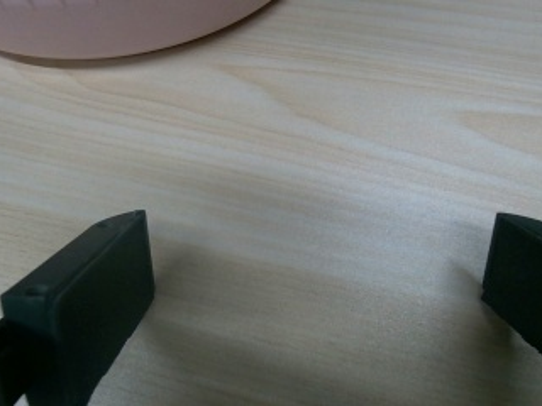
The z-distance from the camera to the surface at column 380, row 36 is 14.5 cm.
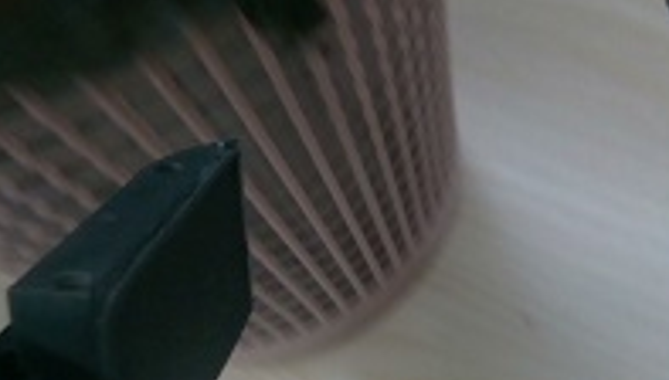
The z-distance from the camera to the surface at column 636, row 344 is 29.7 cm.
